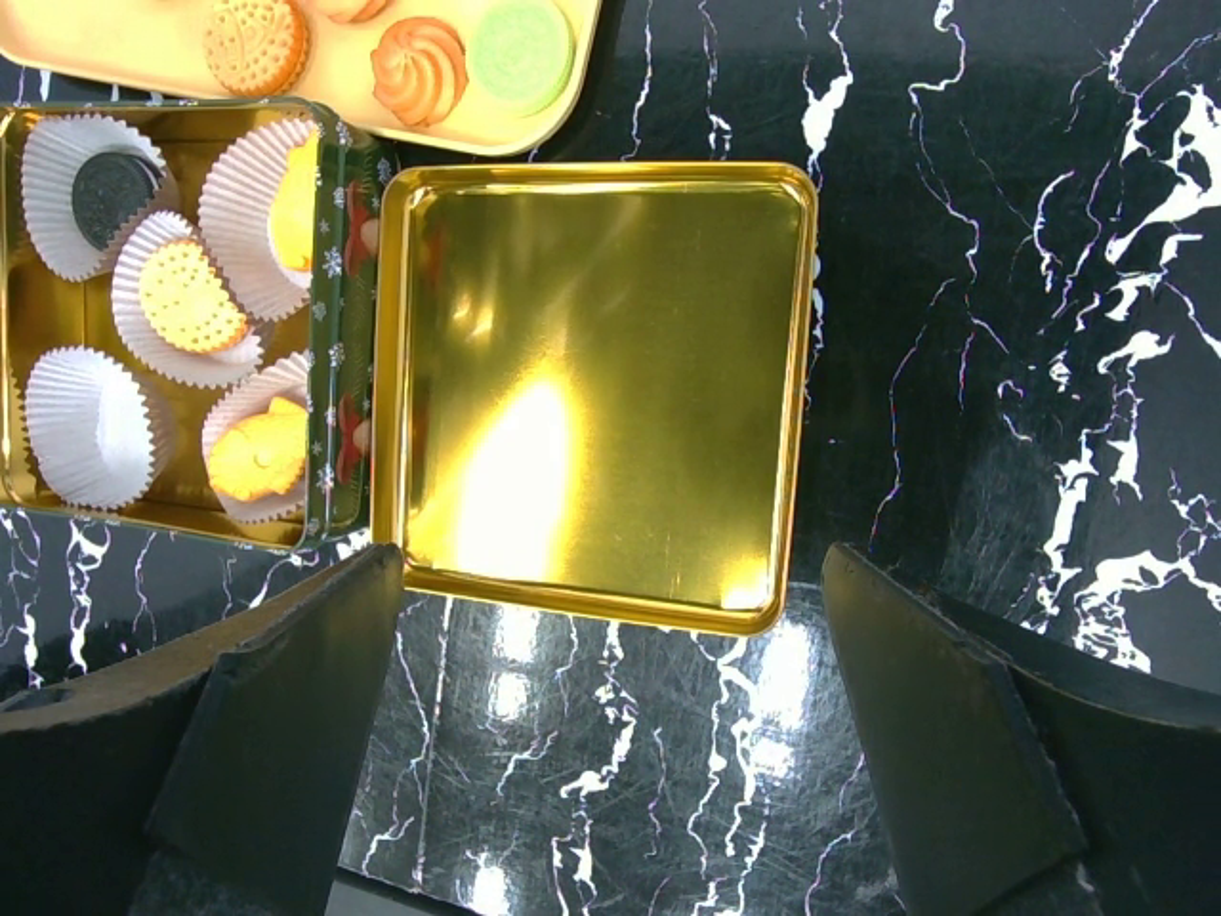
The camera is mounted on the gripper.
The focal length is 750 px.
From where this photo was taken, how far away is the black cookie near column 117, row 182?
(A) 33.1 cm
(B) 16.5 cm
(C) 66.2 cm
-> (A)
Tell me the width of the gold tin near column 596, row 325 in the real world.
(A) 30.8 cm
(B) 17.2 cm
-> (B)
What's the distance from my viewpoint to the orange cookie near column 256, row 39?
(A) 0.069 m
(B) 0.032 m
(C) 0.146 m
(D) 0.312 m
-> (D)
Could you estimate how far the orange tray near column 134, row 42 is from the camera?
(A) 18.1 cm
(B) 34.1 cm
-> (B)
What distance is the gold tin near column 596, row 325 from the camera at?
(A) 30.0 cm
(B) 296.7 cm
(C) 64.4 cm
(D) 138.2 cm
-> (A)
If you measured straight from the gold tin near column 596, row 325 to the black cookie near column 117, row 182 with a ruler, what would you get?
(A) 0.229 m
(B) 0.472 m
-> (A)
